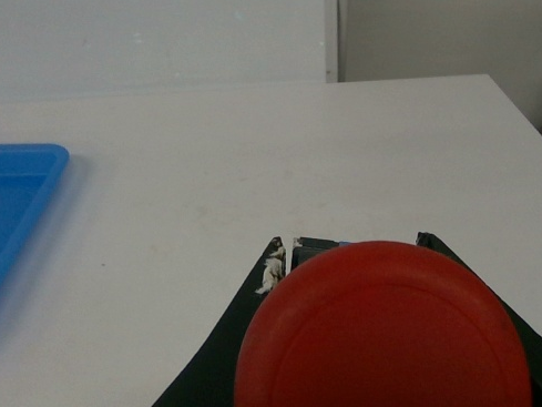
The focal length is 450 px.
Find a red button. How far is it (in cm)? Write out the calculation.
Location: (385, 332)
Edges: (249, 324), (513, 324)
Size in the image = 513 - 249 = 264 px
Real size ~ 4.0 cm
Depth = focal length * real size / size in the image = 450 * 4.0 / 264 = 6.8 cm
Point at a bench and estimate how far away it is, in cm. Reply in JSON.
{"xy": [282, 175], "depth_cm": 52.9}
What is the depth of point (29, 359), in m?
0.356
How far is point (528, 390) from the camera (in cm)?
6.2
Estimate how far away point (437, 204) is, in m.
0.501
